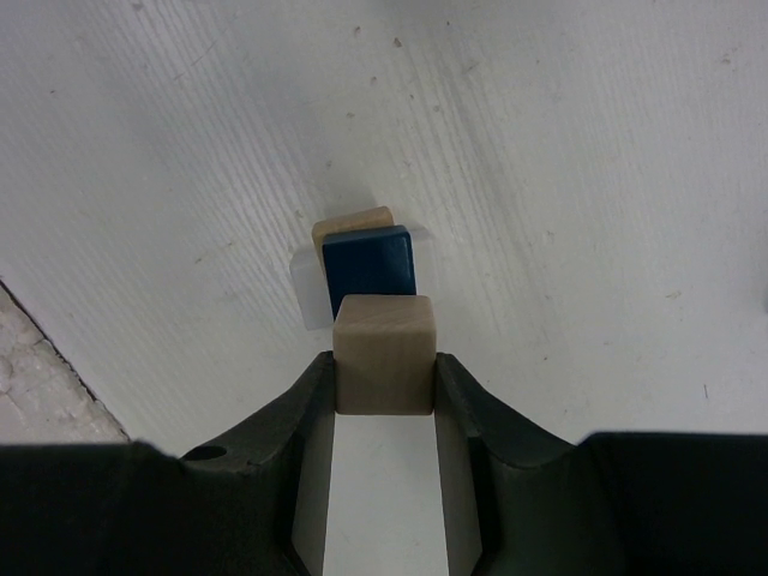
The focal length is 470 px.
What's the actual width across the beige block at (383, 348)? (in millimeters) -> approx. 29 millimeters
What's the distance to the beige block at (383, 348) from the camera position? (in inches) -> approx. 5.2 inches
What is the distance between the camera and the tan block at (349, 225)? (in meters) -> approx. 0.170 meters
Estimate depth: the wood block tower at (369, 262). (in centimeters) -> approx. 15.5 centimeters
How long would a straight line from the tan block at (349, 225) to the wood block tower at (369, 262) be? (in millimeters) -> approx. 22 millimeters
